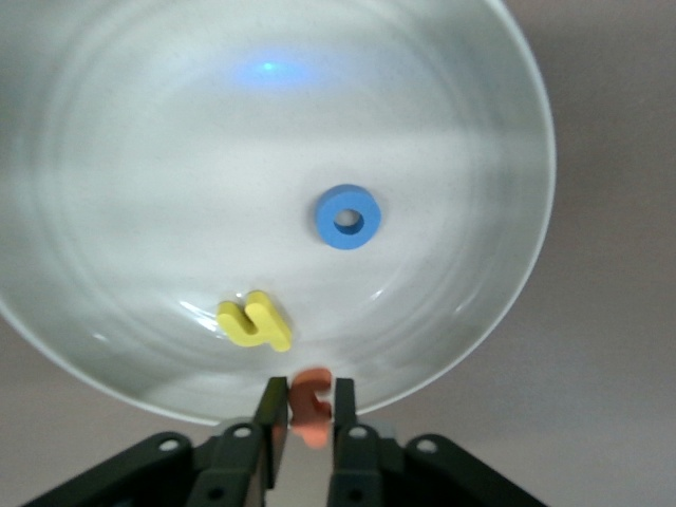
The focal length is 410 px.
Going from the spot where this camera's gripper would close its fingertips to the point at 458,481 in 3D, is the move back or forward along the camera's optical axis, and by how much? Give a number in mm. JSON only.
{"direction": "back", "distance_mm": 67}

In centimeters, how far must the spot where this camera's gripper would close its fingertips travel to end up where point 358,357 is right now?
4.1

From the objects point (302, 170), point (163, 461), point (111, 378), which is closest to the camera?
point (163, 461)

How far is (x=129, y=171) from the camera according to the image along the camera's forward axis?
14.5 centimetres

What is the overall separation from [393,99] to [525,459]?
0.264 meters

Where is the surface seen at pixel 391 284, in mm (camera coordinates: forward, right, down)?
(183, 23, 13)

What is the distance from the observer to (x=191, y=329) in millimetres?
184

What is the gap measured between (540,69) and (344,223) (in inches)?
3.56

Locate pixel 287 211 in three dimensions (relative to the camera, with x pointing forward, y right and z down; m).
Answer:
(0.161, -0.021, -0.017)

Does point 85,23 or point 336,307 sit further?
point 336,307

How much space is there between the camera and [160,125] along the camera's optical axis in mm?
138

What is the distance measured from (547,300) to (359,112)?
13.6 cm

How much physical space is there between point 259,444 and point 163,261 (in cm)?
8.8

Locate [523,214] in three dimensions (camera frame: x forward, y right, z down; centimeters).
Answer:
(15.4, 6.9, -1.5)

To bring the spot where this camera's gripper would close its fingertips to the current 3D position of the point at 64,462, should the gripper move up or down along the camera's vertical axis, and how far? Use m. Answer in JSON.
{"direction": "down", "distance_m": 0.059}

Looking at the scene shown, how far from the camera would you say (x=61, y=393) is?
0.669 ft

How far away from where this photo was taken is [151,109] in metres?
0.135

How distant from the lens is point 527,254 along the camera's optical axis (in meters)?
0.157

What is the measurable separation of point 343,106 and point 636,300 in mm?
184

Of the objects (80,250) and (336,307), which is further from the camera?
(336,307)

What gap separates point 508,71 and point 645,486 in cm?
35.8

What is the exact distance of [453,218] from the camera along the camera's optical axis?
16.6 centimetres

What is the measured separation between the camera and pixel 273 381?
0.502 ft

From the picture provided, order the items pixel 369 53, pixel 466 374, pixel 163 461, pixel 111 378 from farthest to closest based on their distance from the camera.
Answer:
pixel 466 374 > pixel 111 378 > pixel 369 53 > pixel 163 461

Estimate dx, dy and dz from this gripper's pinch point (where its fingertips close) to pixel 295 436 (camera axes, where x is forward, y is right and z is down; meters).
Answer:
(0.078, -0.016, 0.048)

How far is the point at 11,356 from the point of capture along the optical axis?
0.188 meters

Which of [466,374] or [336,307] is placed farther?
[466,374]
